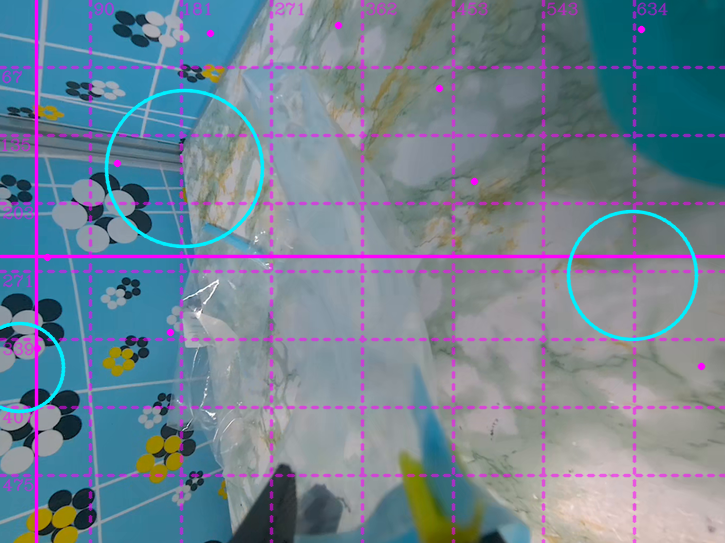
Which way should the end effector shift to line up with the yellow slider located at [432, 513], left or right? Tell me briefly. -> From the hand's current position, the yellow slider located at [432, 513] is to the right.
